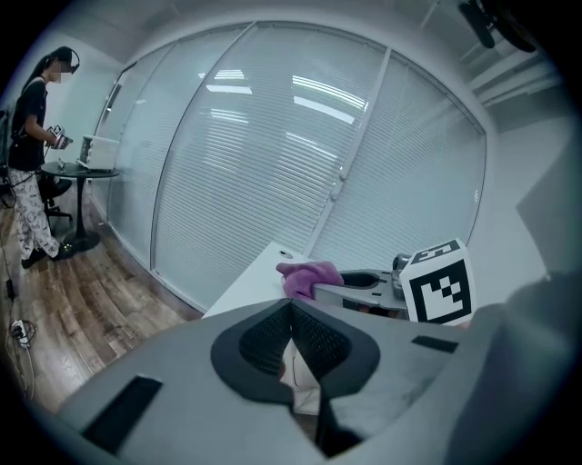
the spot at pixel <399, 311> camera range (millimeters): 104
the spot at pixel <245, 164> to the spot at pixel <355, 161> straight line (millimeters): 555
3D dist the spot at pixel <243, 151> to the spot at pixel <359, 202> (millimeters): 652
